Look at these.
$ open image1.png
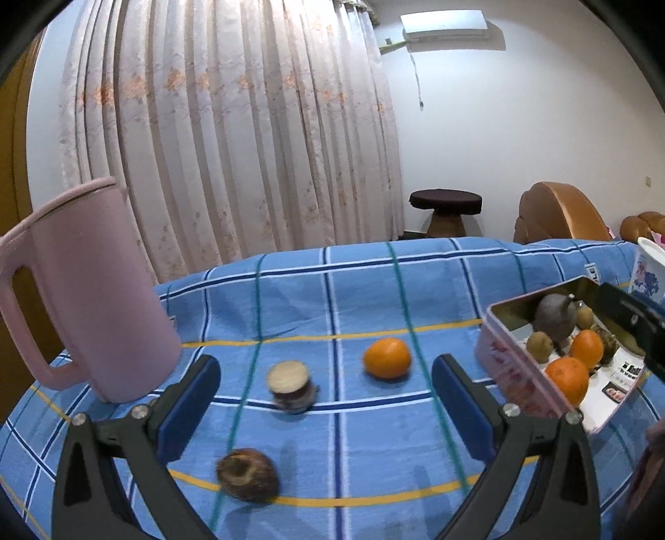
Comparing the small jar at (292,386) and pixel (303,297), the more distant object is pixel (303,297).
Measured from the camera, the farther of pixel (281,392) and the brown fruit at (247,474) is pixel (281,392).
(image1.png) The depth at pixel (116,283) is 175 millimetres.
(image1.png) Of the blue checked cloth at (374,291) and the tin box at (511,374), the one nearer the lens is the tin box.
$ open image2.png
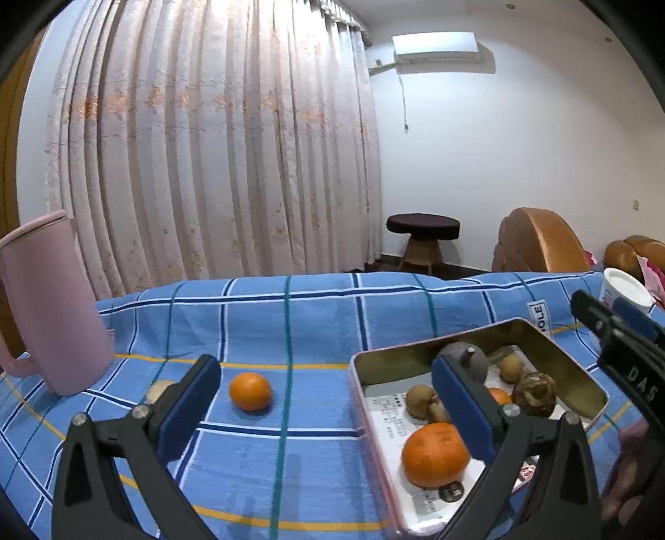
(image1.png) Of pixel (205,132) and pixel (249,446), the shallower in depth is pixel (249,446).
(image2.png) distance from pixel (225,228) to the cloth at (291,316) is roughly 952 millimetres
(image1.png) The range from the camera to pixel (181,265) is 800 millimetres.
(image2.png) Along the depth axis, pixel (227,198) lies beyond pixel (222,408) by 837 millimetres.
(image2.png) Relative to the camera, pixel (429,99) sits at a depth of 1738 millimetres.
